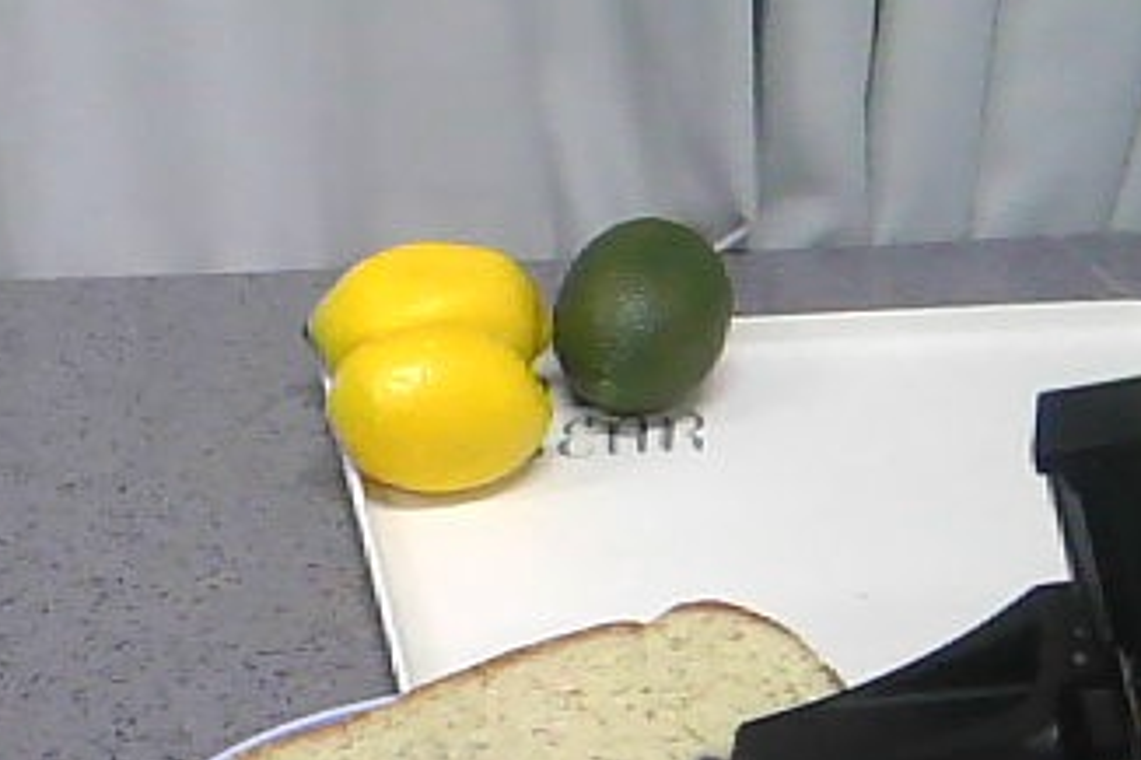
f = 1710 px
Input: If something struck the white tray at pixel [845, 485] on its left as seen in the photo, would the white tray at pixel [845, 485] move toward the middle or the edge of the frame? Return JSON.
Output: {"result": "the edge"}
Input: Suppose the image is mirrored across its vertical midline. Is the white tray at pixel [845, 485] then right or left of centre? Return JSON.
Output: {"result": "left"}
